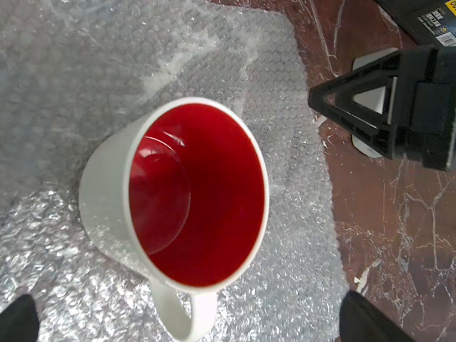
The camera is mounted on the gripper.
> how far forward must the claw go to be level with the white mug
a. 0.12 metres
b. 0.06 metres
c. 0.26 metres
a
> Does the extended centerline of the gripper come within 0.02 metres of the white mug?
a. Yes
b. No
b
